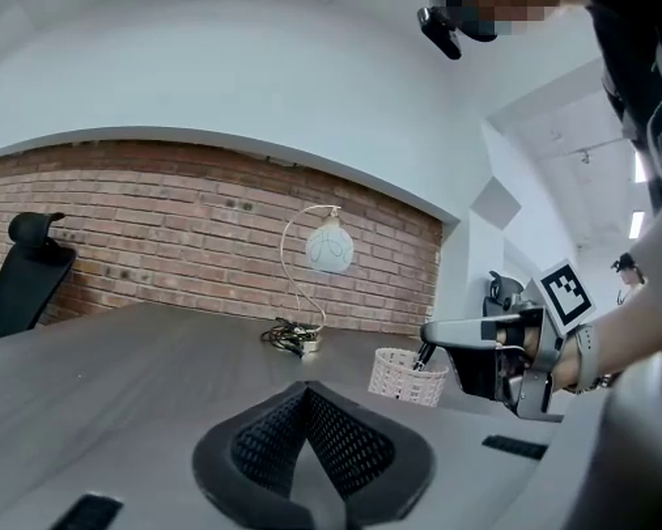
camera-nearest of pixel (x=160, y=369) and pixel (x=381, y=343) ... pixel (x=160, y=369)
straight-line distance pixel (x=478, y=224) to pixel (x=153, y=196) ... 161.3 cm
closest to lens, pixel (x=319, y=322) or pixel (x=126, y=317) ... pixel (x=126, y=317)
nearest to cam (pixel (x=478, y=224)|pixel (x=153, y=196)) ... pixel (x=153, y=196)
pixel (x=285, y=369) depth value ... 35.0 cm
